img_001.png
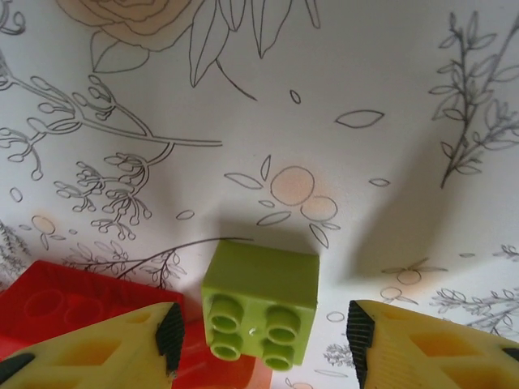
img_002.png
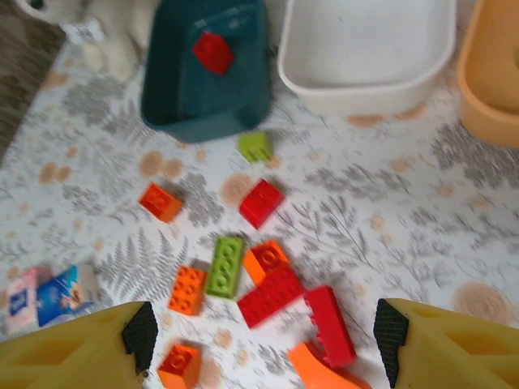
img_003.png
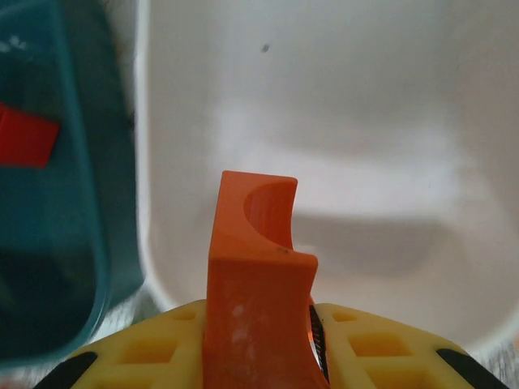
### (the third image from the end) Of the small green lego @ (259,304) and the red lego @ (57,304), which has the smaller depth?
The small green lego is the nearer one.

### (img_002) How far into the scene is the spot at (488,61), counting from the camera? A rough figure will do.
12 inches, roughly.

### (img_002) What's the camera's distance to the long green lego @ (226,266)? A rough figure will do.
It's about 13 inches away.

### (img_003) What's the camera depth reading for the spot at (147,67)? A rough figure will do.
About 6 inches from the camera.

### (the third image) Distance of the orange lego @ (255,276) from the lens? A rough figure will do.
2 inches from the camera.

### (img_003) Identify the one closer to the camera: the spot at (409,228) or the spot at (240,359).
The spot at (240,359) is nearer the lens.

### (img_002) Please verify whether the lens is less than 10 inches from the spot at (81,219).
No

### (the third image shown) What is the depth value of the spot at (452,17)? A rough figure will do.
Estimated at 7 inches.

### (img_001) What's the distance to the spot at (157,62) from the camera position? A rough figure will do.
About 3 inches from the camera.

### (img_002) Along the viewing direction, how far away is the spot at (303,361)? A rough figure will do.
Somewhere near 10 inches.

